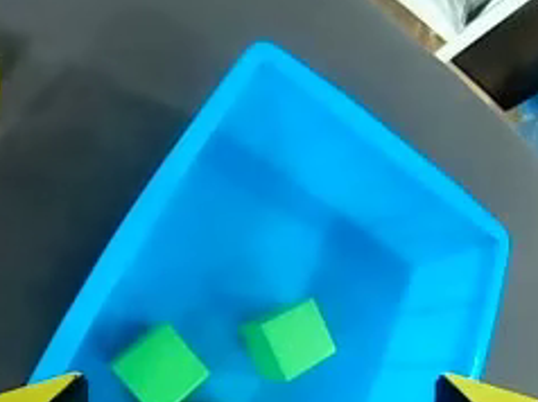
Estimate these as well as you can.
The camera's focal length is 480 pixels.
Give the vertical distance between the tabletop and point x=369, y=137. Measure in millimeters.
Its height is 68 mm.

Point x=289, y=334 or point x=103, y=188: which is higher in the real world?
It's point x=289, y=334.

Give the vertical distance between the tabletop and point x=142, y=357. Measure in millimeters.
It's 31 mm up.

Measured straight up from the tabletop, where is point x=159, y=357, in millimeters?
Its height is 32 mm.

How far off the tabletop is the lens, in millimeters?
The camera is at 229 mm.

